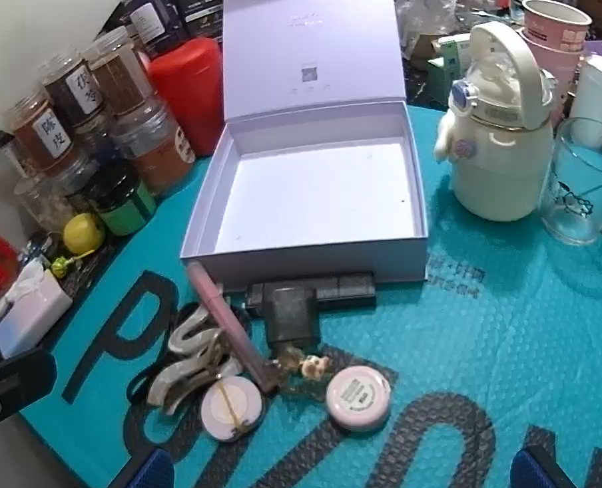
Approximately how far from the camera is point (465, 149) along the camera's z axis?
1.084 feet

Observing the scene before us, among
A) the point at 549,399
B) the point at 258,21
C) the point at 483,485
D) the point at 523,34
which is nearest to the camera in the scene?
the point at 483,485

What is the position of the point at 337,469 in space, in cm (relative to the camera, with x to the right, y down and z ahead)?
(2.5, 16.6, 26.9)

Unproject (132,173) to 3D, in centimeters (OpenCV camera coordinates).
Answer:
(-20.7, -9.4, 47.6)

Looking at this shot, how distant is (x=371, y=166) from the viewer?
47.0 cm

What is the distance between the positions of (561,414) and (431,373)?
0.114 metres

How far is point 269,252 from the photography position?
350 mm

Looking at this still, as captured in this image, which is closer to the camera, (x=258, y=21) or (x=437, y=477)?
(x=437, y=477)

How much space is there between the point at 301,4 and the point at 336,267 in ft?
1.184

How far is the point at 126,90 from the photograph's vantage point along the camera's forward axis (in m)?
0.440

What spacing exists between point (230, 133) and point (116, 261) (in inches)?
8.40

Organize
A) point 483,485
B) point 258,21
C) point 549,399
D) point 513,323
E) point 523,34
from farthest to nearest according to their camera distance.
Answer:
point 258,21 → point 523,34 → point 513,323 → point 549,399 → point 483,485

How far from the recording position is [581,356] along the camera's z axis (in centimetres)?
27.8

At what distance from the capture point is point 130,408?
1.112ft

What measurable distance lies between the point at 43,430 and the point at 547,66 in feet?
2.335

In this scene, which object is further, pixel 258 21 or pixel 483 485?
pixel 258 21

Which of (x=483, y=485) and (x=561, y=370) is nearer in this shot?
(x=483, y=485)

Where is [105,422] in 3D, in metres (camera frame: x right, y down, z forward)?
(-0.193, 0.160, 0.334)

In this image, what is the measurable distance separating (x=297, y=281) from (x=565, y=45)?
1.367 ft

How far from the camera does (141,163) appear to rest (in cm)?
48.8

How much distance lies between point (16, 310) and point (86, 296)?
0.363 ft

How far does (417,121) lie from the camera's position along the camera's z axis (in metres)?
0.507

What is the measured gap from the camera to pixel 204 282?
0.351 metres
